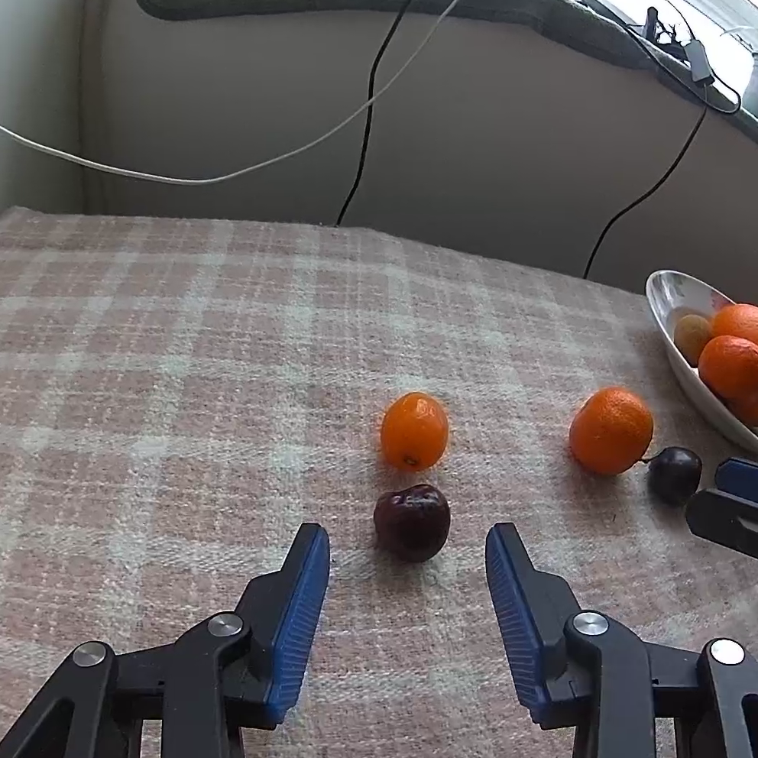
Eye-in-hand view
Would a 2 inches slot accommodate the small dark red fruit at <410, 519> widthwise?
Answer: Yes.
Distance between the pink checked cloth at <109, 425> and the small oval orange fruit at <614, 425> please
Round it. Spell it out.
Answer: Seven inches.
Is the small dark red fruit at <410, 519> or is the bowl the farther one from the camera?
Answer: The bowl.
